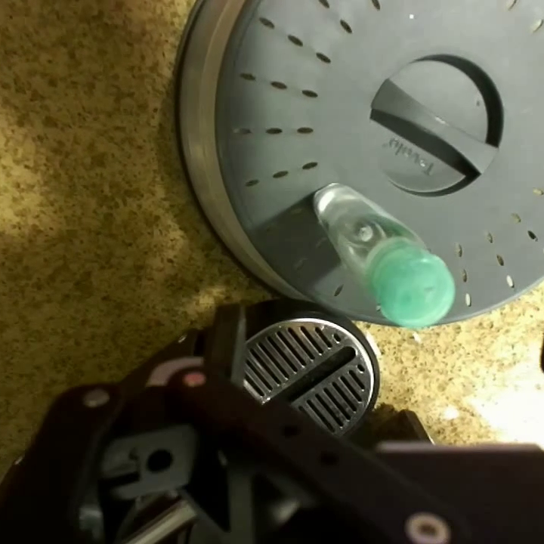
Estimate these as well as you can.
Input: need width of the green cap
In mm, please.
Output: My estimate is 28 mm.
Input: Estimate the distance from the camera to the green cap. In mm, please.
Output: It's roughly 167 mm from the lens.
